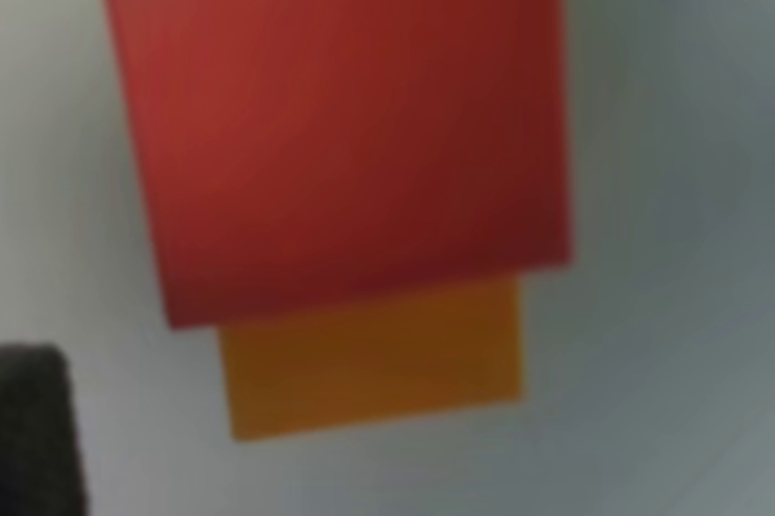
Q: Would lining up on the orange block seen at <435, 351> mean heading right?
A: No.
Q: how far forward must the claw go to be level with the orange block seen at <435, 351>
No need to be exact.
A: 0.05 m.
